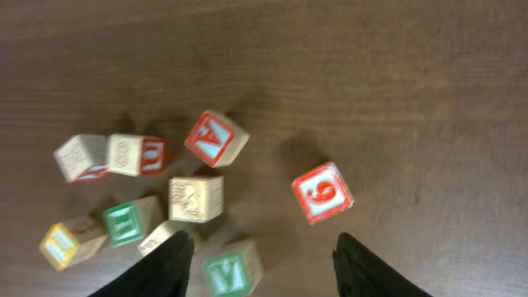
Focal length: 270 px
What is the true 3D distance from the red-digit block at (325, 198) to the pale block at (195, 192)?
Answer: 0.092 m
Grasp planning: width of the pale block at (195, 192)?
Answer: 0.041 m
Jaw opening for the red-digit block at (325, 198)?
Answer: 0.031 m
